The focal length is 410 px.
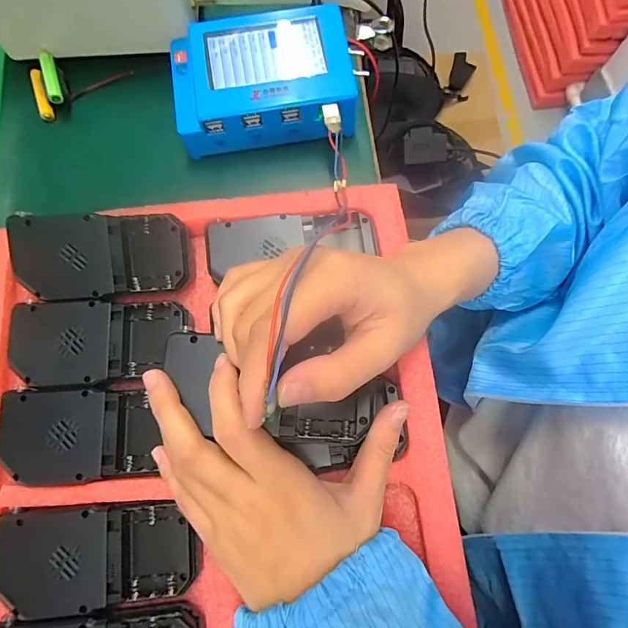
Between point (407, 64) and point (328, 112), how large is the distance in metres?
0.600

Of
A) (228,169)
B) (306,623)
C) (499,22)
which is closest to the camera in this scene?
(306,623)

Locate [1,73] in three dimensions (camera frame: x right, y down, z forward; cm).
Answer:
(-27.0, -20.8, 36.9)

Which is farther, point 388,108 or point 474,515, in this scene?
point 388,108

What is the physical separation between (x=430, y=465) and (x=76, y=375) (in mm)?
233

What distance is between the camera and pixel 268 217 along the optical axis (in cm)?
29.6

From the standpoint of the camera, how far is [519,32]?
1.192 metres

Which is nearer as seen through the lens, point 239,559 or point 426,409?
point 239,559

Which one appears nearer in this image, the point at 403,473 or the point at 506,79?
the point at 403,473

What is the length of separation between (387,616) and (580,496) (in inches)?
6.04

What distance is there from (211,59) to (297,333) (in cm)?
26.0

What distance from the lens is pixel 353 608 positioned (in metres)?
0.186

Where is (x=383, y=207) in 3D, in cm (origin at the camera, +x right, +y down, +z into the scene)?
(5.0, -7.7, 29.9)

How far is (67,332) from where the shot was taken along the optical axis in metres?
0.276

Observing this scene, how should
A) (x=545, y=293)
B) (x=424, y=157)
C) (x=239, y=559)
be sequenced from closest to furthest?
(x=239, y=559) → (x=545, y=293) → (x=424, y=157)

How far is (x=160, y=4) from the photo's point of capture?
320 millimetres

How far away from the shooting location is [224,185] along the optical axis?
0.348 m

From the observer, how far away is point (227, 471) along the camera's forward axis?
0.206 meters

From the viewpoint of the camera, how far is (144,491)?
25.0 centimetres

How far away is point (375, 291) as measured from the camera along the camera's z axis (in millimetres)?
194

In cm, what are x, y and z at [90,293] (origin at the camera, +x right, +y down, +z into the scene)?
(-15.2, -1.3, 28.4)

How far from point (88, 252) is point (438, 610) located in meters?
0.297

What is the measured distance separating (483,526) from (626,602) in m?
0.137
